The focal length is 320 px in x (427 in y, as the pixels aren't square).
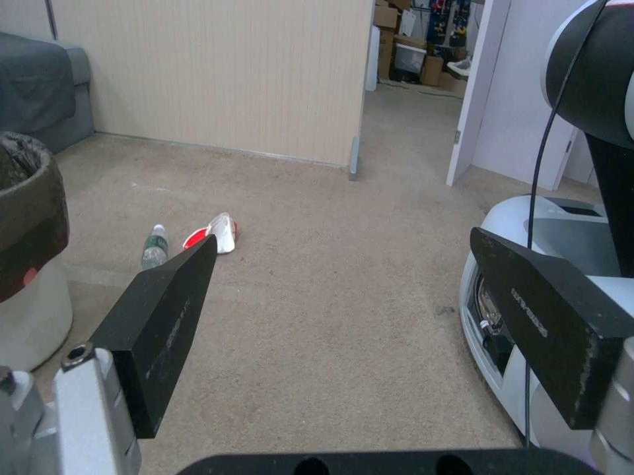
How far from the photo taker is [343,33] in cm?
132.3

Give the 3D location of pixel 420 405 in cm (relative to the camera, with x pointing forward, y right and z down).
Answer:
(61.5, 19.6, 24.3)

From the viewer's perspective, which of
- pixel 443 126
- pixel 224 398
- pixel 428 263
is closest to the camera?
pixel 224 398

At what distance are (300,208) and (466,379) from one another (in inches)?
27.78

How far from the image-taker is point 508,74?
1468 mm

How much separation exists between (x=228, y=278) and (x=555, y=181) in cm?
164.3

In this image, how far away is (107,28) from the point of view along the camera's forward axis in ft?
4.520

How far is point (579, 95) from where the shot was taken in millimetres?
493

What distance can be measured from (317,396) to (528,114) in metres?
1.497

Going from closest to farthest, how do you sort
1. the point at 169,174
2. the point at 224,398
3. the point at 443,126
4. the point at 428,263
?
1. the point at 224,398
2. the point at 428,263
3. the point at 169,174
4. the point at 443,126

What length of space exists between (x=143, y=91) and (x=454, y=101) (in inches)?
110.64

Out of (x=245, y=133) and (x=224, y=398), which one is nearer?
(x=224, y=398)

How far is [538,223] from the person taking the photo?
2.165 ft

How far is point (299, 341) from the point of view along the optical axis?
0.707 metres

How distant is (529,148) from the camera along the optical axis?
1.567m

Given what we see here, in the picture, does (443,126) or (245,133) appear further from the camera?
(443,126)

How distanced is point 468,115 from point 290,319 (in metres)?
1.154

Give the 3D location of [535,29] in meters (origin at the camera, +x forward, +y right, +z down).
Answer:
(1.379, 0.939, -0.676)

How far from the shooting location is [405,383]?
0.651m

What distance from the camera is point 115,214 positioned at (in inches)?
40.45

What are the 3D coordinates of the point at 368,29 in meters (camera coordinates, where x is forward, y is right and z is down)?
(1.313, 0.204, -0.640)

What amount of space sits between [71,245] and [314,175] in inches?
35.49

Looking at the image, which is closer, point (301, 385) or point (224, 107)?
point (301, 385)
